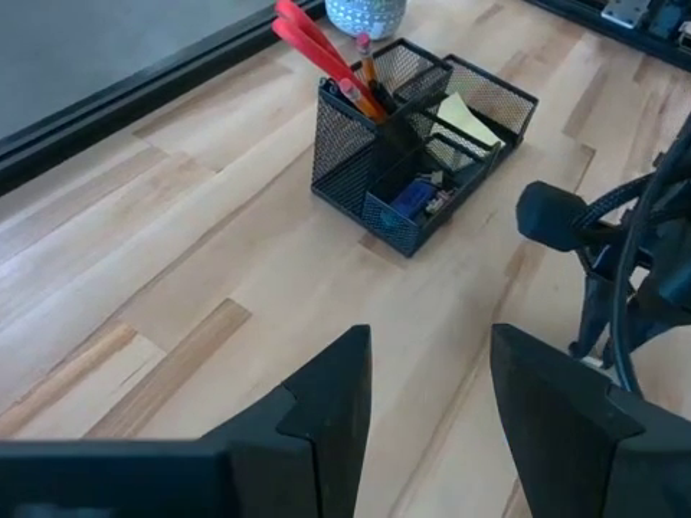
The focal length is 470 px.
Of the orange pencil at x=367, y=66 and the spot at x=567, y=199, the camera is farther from the orange pencil at x=367, y=66.
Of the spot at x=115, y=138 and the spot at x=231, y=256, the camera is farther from the spot at x=115, y=138.
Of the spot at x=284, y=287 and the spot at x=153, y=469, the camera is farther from the spot at x=284, y=287.
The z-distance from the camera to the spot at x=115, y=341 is 303mm.
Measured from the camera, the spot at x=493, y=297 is 322mm away.
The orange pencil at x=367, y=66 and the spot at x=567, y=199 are 166mm apart.
